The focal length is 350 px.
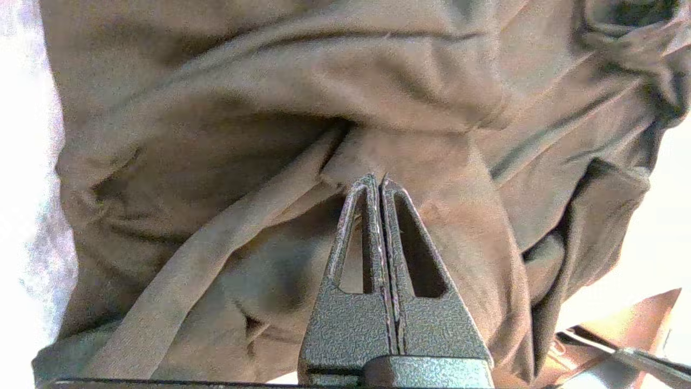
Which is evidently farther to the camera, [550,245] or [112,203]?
[550,245]

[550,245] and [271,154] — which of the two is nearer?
[271,154]

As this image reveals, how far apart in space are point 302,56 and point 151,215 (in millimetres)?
83

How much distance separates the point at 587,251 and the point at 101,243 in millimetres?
336

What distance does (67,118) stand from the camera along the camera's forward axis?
0.367 feet

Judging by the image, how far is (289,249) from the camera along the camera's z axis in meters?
0.150

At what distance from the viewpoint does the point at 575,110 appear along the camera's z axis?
0.265 meters

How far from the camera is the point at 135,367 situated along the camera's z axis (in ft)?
0.368

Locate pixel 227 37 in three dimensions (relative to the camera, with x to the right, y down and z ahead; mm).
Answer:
(-38, -53, 112)

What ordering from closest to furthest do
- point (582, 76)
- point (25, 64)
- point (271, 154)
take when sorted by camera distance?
point (25, 64)
point (271, 154)
point (582, 76)

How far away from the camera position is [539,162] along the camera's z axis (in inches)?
10.45

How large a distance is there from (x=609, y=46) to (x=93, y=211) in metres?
0.313

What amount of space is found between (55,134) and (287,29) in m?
0.082

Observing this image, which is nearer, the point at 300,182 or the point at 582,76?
the point at 300,182

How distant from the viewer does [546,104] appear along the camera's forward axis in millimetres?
251

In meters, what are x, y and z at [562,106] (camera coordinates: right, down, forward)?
(0.162, -0.071, 0.259)

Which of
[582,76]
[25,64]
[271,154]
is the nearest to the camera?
[25,64]

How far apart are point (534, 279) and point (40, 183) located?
306 mm

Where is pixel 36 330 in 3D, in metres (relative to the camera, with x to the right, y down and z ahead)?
(-0.112, 0.047, 0.127)

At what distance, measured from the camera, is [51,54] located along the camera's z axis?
105 millimetres

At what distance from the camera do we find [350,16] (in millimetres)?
116

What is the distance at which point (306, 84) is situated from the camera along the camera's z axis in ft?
0.375

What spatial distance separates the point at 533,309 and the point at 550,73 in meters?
0.187
